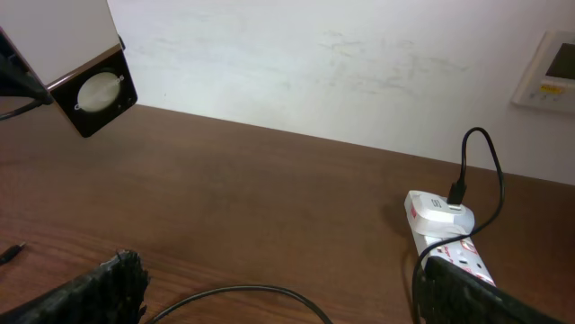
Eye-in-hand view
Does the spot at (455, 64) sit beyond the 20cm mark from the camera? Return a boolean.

true

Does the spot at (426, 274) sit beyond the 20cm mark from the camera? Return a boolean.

false

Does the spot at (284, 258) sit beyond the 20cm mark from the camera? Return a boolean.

true

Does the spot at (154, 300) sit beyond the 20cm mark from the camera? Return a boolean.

true

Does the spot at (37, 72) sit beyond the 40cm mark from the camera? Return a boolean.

false

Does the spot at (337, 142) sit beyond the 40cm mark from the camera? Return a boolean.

true

